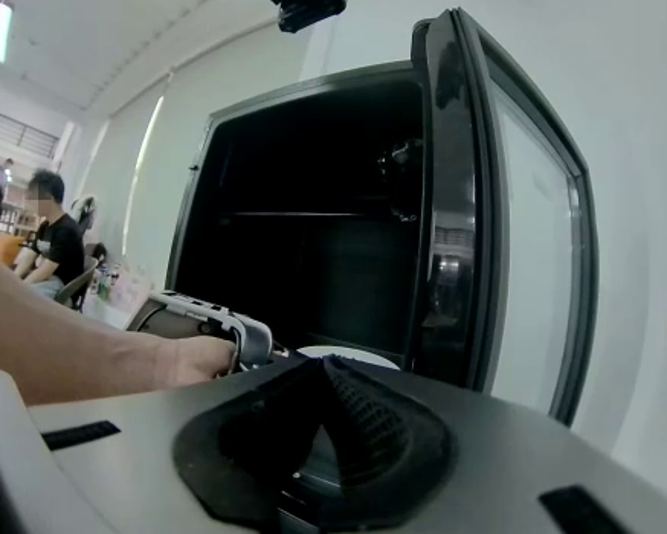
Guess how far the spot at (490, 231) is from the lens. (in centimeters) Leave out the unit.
13.3
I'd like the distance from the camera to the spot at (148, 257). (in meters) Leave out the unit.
1.404
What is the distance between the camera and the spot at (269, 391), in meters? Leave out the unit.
0.078
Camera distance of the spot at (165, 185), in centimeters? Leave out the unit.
140.6
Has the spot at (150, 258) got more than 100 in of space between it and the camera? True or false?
False
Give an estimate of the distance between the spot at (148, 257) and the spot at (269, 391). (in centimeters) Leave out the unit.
187.4
